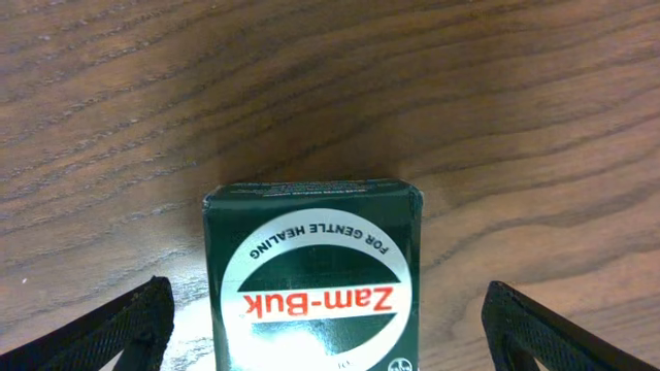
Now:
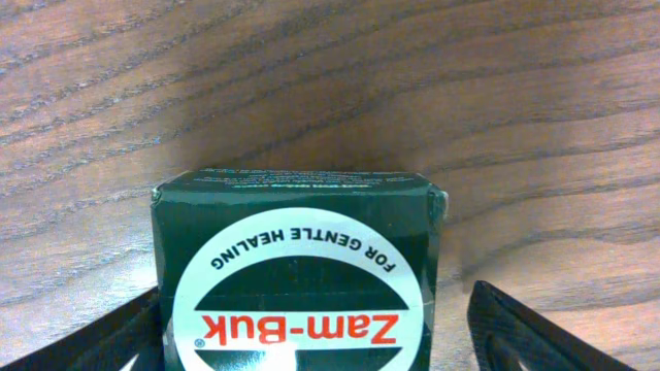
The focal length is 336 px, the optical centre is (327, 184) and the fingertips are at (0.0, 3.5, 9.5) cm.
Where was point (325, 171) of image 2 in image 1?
[330, 181]
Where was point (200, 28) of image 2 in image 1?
[226, 73]
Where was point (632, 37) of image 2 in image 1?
[556, 68]
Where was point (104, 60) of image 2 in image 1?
[151, 101]
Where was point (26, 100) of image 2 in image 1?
[87, 135]
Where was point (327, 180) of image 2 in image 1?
[333, 188]
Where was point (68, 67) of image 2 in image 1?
[121, 108]
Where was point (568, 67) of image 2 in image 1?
[512, 92]
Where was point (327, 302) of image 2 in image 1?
[338, 279]
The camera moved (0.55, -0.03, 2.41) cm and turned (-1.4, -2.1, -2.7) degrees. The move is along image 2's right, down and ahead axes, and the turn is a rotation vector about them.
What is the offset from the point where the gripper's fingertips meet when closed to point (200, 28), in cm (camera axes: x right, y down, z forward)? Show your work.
Same point in image 1: (226, 73)
Lens distortion: small
With the camera's turn undone = (226, 73) rotated by (1.4, 2.1, 2.7) degrees = (244, 61)
Shift in x = 244 - 200 = 44 px
Pixels from centre = 244 - 327 = -83 px
Depth = (focal length * move right - pixels from centre * move ahead) / shift = (336 * 0.55 - (-83) * 2.41) / 44 = (184.8 - (-200.03)) / 44 = 384.83 / 44 = 8.7 cm
Right of the camera = (x - centre x) * depth / focal length = (200 - 327) * 8.7 / 336 = -3.3 cm
Down from the camera = (y - centre y) * depth / focal length = (28 - 184) * 8.7 / 336 = -4.0 cm
Offset = (right, down, depth) - fingertips = (-3.3, -4.0, 8.7) - (0.0, 3.5, 9.5) = (-3.3, -7.5, -0.8) cm
Would the fingertips close on that exact spot? no
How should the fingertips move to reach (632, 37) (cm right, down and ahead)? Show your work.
Same point in image 1: (556, 68)
Lens distortion: small
With the camera's turn undone = (556, 68) rotated by (1.4, 2.1, 2.7) degrees = (582, 67)
Shift in x = 582 - 632 = -50 px
Pixels from centre = 582 - 327 = 255 px
Depth = (focal length * move right - pixels from centre * move ahead) / shift = (336 * 0.55 - 255 * 2.41) / (-50) = (184.8 - 614.55) / (-50) = -429.75 / (-50) = 8.6 cm
Right of the camera = (x - centre x) * depth / focal length = (632 - 327) * 8.6 / 336 = 7.8 cm
Down from the camera = (y - centre y) * depth / focal length = (37 - 184) * 8.6 / 336 = -3.8 cm
Offset = (right, down, depth) - fingertips = (7.8, -3.8, 8.6) - (0.0, 3.5, 9.5) = (7.8, -7.3, -0.9) cm
Would the fingertips close on that exact spot? no
